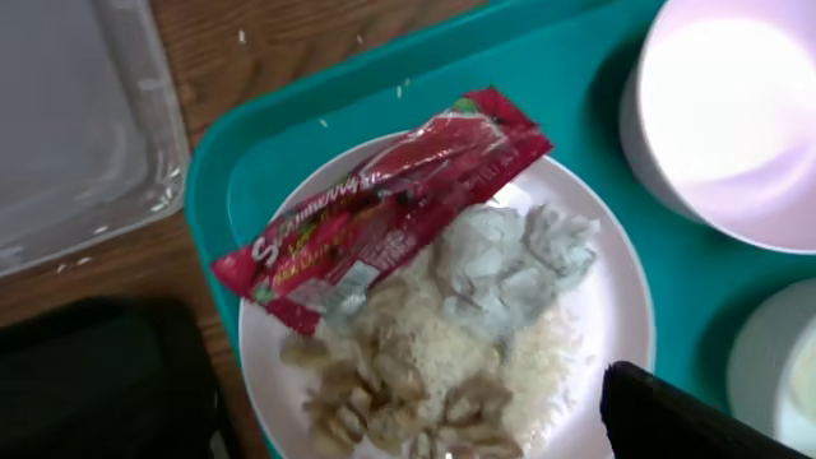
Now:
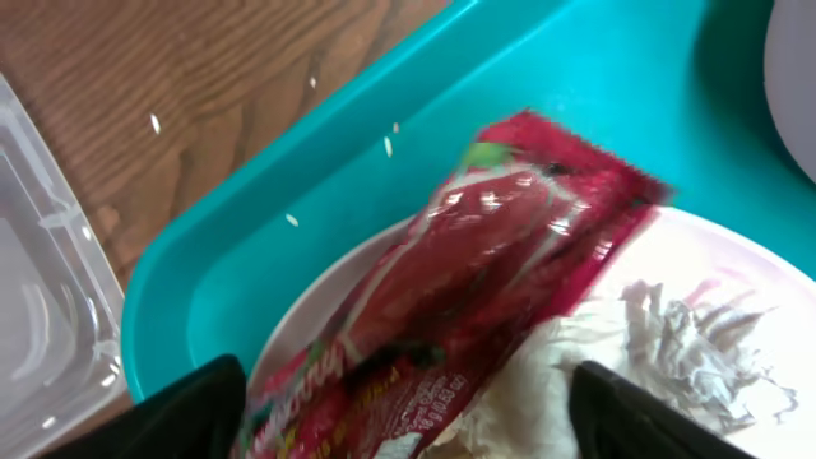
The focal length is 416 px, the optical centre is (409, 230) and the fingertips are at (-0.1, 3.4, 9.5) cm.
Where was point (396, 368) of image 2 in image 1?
[384, 200]
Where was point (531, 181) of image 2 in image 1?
[483, 124]
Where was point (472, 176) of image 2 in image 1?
[452, 114]
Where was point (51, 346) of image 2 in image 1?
[125, 171]
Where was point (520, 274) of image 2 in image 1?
[467, 164]
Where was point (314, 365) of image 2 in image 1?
[340, 184]
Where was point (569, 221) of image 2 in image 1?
[498, 145]
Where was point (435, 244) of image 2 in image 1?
[423, 142]
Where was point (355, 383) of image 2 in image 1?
[357, 207]
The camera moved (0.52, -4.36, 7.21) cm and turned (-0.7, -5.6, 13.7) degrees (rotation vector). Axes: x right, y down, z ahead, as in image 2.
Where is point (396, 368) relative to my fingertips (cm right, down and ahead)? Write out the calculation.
Match in image 1: (384, 200)
Lens distortion: small
Corrected for the turn = (384, 200) rotated by (0.7, 5.6, -13.7) degrees = (417, 197)
Parallax in y = 197 - 368 = -171 px
Pixels from centre = 197 - 230 = -33 px
Depth = (focal length * move down - pixels from centre * move ahead) / parallax = (416 * (-4.36) - (-33) * 7.21) / (-171) = (-1813.76 - (-237.93)) / (-171) = -1575.83 / (-171) = 9.2 cm
Right of the camera = (x - centre x) * depth / focal length = (396 - 409) * 9.2 / 416 = -0.3 cm
Down from the camera = (y - centre y) * depth / focal length = (368 - 230) * 9.2 / 416 = 3.1 cm
From the fingertips = (right, down, depth) - fingertips = (-0.3, 3.1, 9.2) - (-0.1, 3.4, 9.5) = (-0.2, -0.3, -0.3) cm
Between the fingers? yes
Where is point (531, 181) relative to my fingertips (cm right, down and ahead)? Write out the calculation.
Match in image 1: (483, 124)
Lens distortion: small
Corrected for the turn = (483, 124) rotated by (0.7, 5.6, -13.7) degrees = (497, 97)
Parallax in y = 97 - 181 = -84 px
Pixels from centre = 97 - 230 = -133 px
Depth = (focal length * move down - pixels from centre * move ahead) / parallax = (416 * (-4.36) - (-133) * 7.21) / (-84) = (-1813.76 - (-958.93)) / (-84) = -854.83 / (-84) = 10.2 cm
Right of the camera = (x - centre x) * depth / focal length = (531 - 409) * 10.2 / 416 = 3.0 cm
Down from the camera = (y - centre y) * depth / focal length = (181 - 230) * 10.2 / 416 = -1.2 cm
From the fingertips = (right, down, depth) - fingertips = (3.0, -1.2, 10.2) - (-0.1, 3.4, 9.5) = (3.1, -4.6, 0.7) cm
Between the fingers? no
